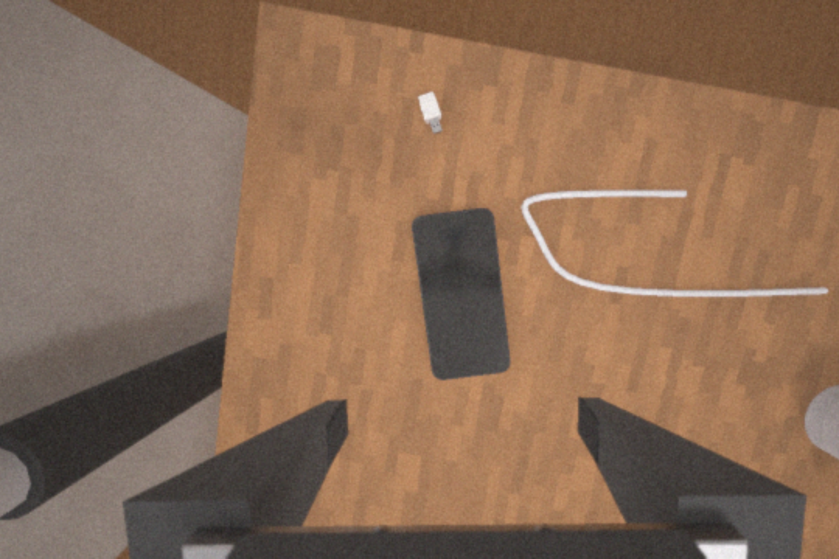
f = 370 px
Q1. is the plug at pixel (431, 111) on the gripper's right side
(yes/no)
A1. No.

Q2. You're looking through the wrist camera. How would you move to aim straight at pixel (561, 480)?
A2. Right: 0.103 metres and down: 0.176 metres.

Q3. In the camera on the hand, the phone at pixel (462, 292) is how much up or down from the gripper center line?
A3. Up: 0.020 metres.

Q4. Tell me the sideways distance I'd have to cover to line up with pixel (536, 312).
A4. Right: 0.073 metres.

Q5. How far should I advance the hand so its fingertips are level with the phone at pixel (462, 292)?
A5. 0.201 metres.

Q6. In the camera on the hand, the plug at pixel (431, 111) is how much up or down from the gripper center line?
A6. Up: 0.182 metres.

